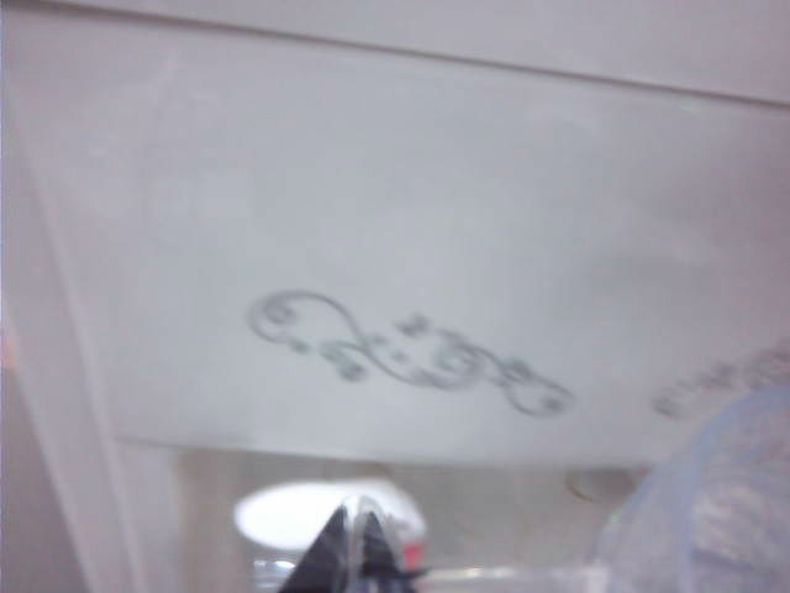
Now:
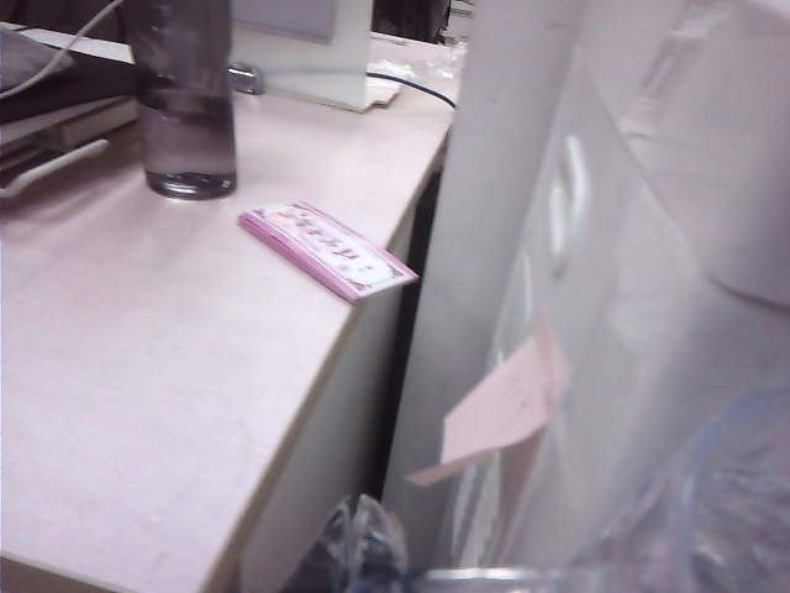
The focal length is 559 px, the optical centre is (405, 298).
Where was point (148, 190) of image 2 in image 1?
out of view
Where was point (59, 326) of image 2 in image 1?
out of view
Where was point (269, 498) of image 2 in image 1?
out of view
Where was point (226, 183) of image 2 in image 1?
out of view
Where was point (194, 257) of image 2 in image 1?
out of view
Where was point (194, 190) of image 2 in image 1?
out of view
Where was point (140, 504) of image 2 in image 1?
out of view
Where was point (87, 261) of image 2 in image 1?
out of view
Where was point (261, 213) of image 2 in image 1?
out of view
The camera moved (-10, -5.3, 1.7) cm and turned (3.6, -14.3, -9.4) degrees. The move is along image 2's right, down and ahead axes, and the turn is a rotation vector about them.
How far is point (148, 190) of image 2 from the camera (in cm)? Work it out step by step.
In image 1: out of view, so can't triangulate
Depth ≈ 44.9 cm
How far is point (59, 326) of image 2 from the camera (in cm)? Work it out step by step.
In image 1: out of view, so can't triangulate
Depth ≈ 30.1 cm
